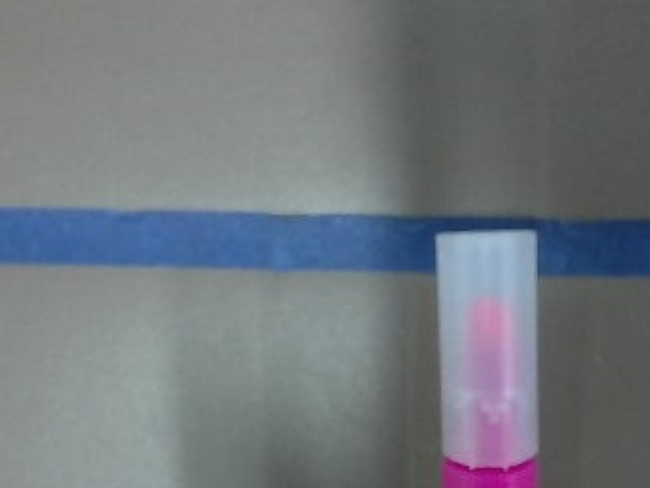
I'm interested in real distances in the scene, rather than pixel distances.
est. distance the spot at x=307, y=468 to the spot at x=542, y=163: 75 millimeters
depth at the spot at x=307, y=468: 182 millimeters
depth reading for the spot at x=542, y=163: 173 millimeters
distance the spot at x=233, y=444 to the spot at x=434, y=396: 41 millimeters
